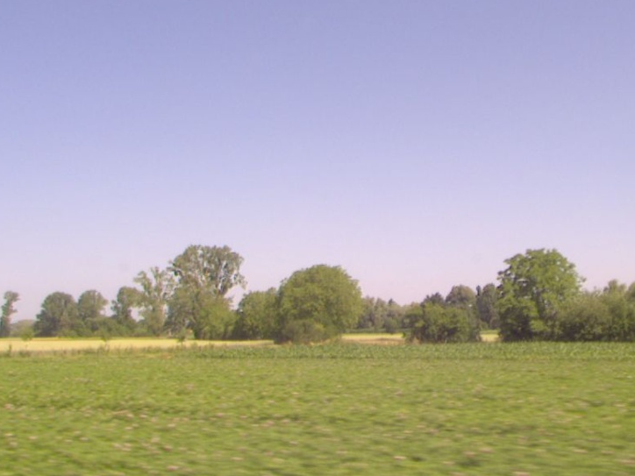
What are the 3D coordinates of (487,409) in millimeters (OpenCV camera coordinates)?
(4317, 4175, 21229)

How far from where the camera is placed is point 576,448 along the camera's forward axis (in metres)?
13.4

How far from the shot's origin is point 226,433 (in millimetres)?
15017

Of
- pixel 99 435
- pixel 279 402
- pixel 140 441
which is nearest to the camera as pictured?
pixel 140 441

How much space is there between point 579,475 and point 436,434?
549 cm

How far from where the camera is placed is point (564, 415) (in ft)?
60.5

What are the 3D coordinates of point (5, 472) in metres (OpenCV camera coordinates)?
(-3.94, 2.88, 11.18)

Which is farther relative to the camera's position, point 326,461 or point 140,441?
point 140,441

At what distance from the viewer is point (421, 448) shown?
42.2 feet

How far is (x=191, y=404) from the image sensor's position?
2347cm

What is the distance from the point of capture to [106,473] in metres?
10.4

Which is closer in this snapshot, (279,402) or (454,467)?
(454,467)

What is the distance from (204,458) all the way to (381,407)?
10.6 metres

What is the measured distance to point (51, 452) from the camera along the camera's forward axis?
40.9ft

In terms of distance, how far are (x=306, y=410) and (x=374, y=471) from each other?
10865 mm

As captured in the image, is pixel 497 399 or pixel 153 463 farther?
pixel 497 399

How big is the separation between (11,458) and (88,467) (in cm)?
144

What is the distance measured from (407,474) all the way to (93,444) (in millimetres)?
5495

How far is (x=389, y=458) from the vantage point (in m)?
12.1

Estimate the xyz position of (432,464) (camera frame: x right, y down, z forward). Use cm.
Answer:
(161, 302, 1169)

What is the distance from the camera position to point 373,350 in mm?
76230

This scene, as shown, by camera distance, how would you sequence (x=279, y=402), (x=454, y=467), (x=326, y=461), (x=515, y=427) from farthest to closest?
1. (x=279, y=402)
2. (x=515, y=427)
3. (x=326, y=461)
4. (x=454, y=467)

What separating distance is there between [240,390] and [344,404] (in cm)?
635
